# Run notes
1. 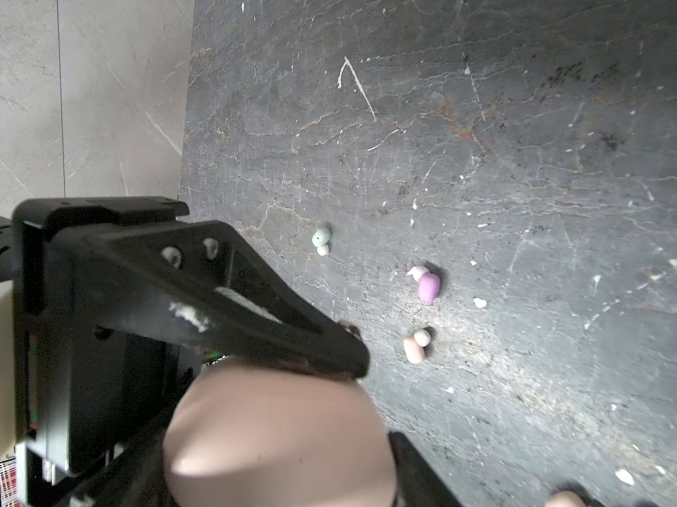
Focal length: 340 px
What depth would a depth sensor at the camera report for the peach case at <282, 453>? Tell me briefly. 7.8 centimetres, roughly.
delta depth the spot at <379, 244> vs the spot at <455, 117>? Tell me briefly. Estimated 5.3 centimetres.
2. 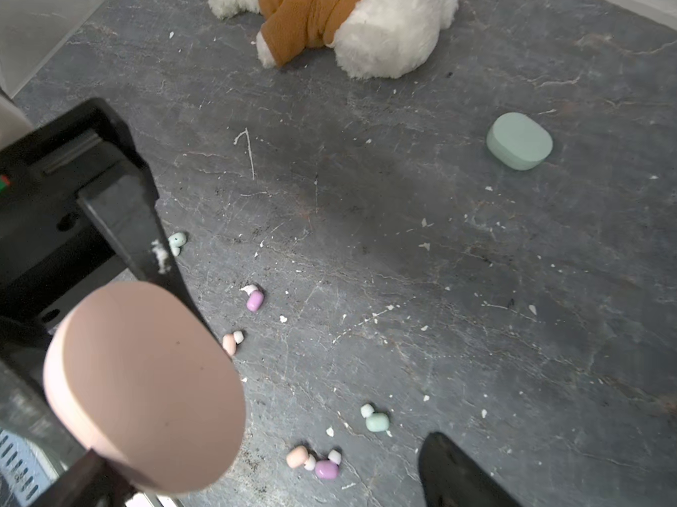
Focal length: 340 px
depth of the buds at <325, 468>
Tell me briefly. Maybe 31.4 centimetres.
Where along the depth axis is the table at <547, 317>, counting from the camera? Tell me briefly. Approximately 36.5 centimetres.
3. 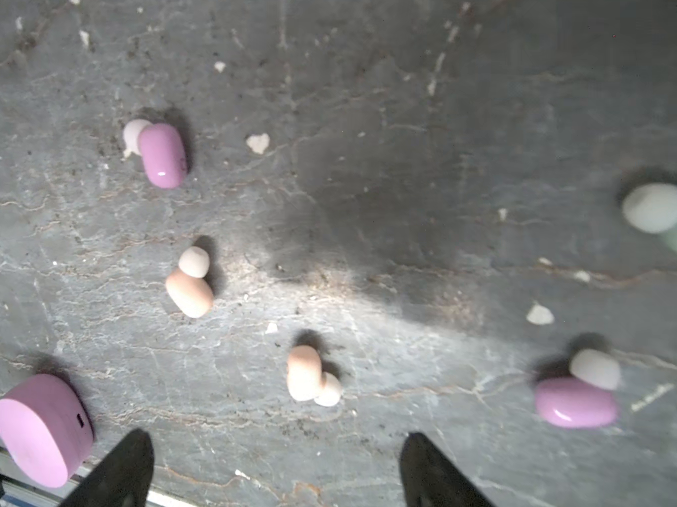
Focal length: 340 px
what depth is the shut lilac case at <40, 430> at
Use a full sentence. The camera is 15.0 centimetres from the shut lilac case at <40, 430>.
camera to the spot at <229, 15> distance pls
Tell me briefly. It's 10.6 centimetres away.
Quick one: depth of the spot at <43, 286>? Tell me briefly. The camera is 15.0 centimetres from the spot at <43, 286>.
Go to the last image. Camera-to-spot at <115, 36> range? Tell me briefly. I'd say 11.0 centimetres.
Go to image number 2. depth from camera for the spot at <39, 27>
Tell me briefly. The spot at <39, 27> sits about 48.5 centimetres away.
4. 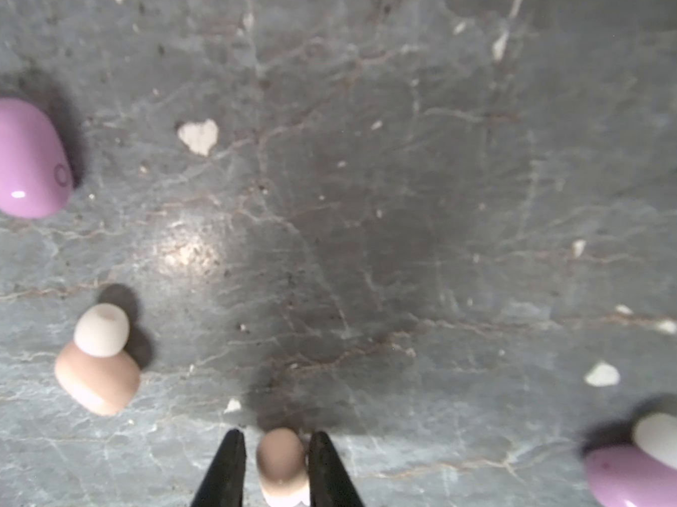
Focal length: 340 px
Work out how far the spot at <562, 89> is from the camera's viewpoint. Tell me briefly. That's 7.0 centimetres.
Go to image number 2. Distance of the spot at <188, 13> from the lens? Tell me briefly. Around 46.9 centimetres.
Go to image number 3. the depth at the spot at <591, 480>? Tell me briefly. Estimated at 15.0 centimetres.
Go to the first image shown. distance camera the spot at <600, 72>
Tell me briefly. 21.4 centimetres from the camera.
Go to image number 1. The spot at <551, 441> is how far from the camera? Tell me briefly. Looks like 24.6 centimetres.
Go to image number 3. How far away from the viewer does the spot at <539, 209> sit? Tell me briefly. 11.9 centimetres from the camera.
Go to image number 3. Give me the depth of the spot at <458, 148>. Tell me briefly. The camera is 11.5 centimetres from the spot at <458, 148>.
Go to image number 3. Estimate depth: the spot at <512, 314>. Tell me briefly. Close to 13.1 centimetres.
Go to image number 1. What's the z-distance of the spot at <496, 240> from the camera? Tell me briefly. The depth is 25.5 centimetres.
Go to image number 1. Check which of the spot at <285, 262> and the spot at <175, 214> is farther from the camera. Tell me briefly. The spot at <285, 262> is farther.
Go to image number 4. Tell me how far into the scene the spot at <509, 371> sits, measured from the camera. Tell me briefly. Close to 9.7 centimetres.
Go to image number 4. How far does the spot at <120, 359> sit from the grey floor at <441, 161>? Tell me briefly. 8.8 centimetres
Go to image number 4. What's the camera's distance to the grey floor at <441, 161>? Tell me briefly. Estimated at 7.3 centimetres.
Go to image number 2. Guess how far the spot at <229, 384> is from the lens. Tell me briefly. I'd estimate 10.4 centimetres.
